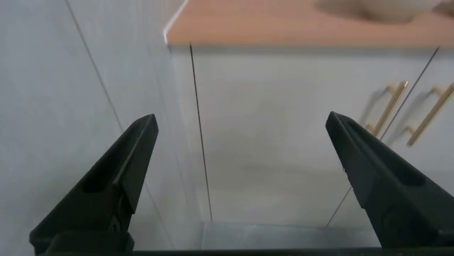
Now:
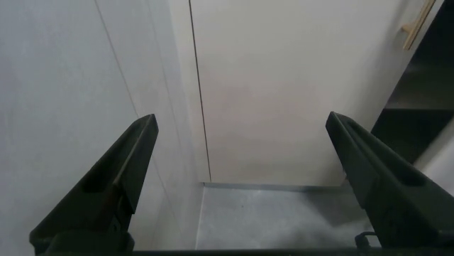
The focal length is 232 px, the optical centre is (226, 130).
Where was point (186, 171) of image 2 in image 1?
[192, 221]
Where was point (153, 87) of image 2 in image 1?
[171, 184]
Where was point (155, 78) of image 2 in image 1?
[172, 174]
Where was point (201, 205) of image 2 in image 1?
[203, 239]
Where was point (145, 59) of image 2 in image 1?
[165, 169]
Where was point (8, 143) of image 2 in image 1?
out of view
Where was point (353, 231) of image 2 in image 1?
out of view
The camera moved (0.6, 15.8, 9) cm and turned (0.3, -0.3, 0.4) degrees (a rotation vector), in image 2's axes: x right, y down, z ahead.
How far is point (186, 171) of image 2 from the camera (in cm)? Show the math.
In image 1: (192, 221)
Lens distortion: small
Corrected for the turn = (192, 221) rotated by (-0.3, 0.3, -0.4) degrees = (194, 223)
Parallax in y = 223 - 171 = 52 px
Pixels from centre = 223 - 130 = 93 px
Depth = (focal length * move down - pixels from centre * move ahead) / parallax = (232 * 15.8 - 93 * 9) / 52 = (3665.6 - 837) / 52 = 2828.6 / 52 = 54.4 cm
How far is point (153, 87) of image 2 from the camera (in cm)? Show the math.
In image 1: (171, 184)
Lens distortion: small
Corrected for the turn = (171, 184) rotated by (-0.3, 0.3, -0.4) degrees = (173, 186)
Parallax in y = 186 - 87 = 99 px
Pixels from centre = 186 - 130 = 56 px
Depth = (focal length * move down - pixels from centre * move ahead) / parallax = (232 * 15.8 - 56 * 9) / 99 = (3665.6 - 504) / 99 = 3161.6 / 99 = 31.9 cm
